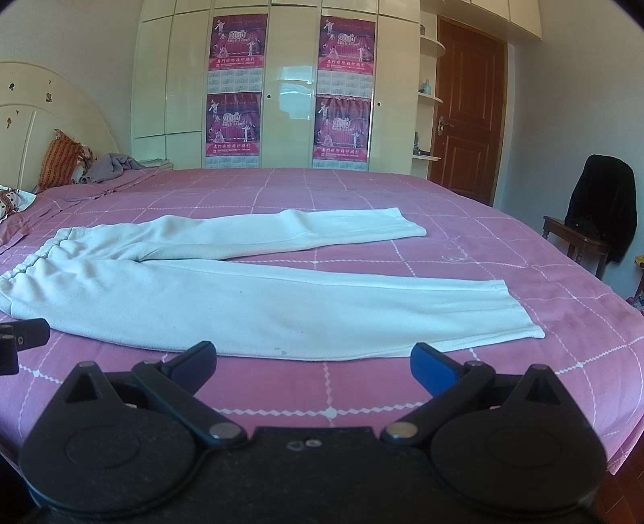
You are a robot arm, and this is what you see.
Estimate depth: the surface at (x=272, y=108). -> The camera is separated from the surface at (x=272, y=108) by 184.4cm.
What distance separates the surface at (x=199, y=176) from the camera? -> Along the camera's viewing axis, the surface at (x=199, y=176) is 125.9cm out.
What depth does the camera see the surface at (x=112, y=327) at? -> The range from the camera to the surface at (x=112, y=327) is 29.2cm.
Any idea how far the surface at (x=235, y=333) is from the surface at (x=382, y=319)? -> The distance of the surface at (x=235, y=333) from the surface at (x=382, y=319) is about 16.6cm.
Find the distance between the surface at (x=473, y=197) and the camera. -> The distance between the lens and the surface at (x=473, y=197) is 275.9cm.
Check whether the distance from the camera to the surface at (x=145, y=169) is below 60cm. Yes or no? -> No.
